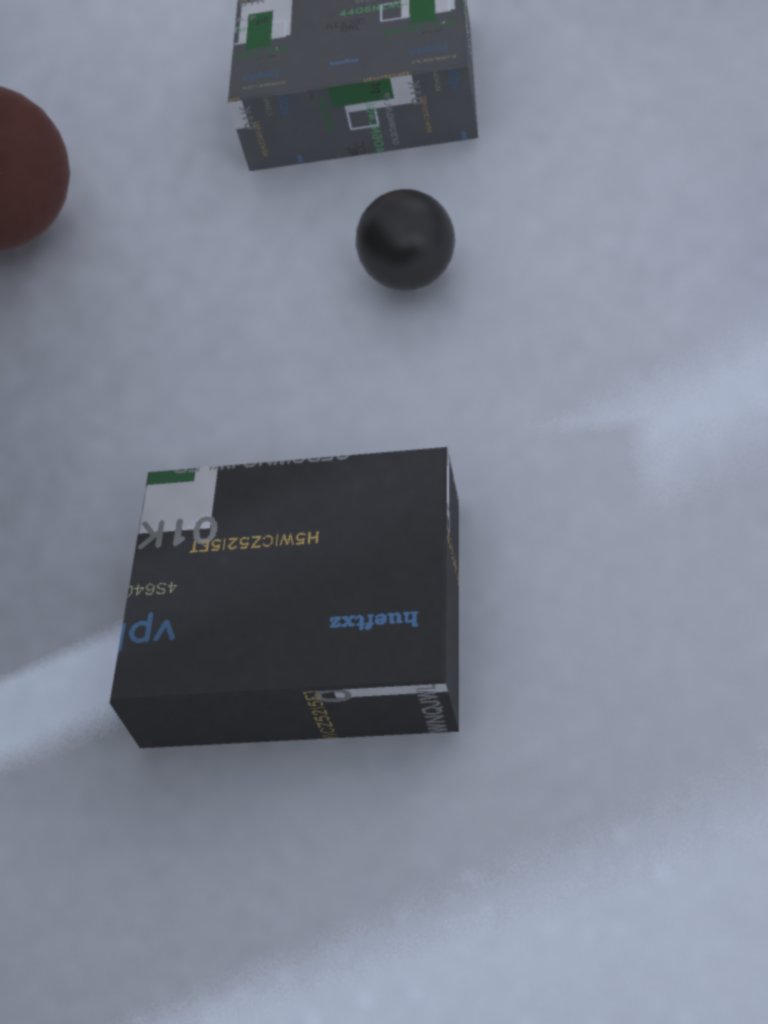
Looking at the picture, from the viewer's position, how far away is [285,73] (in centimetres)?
48.2

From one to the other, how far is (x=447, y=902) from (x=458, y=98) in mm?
276

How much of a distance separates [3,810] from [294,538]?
0.10 metres

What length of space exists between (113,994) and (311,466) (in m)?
0.14

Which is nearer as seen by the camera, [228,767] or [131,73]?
[228,767]

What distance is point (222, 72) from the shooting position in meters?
0.54

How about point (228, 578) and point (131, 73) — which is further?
point (131, 73)

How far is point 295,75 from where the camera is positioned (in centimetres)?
48.1

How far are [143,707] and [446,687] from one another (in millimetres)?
76

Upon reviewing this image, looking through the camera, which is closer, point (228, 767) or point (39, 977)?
point (39, 977)

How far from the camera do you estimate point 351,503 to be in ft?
1.22

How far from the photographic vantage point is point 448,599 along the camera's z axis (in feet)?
1.16

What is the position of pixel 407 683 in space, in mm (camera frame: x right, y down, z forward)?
(6, 41, 337)

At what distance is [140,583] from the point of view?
1.210 feet

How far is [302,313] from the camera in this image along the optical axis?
45.6 cm

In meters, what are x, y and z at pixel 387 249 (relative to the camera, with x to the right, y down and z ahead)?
(0.001, -0.081, 0.431)

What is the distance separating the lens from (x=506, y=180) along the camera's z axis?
0.48 m

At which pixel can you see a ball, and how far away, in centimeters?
(405, 239), 42.9 centimeters
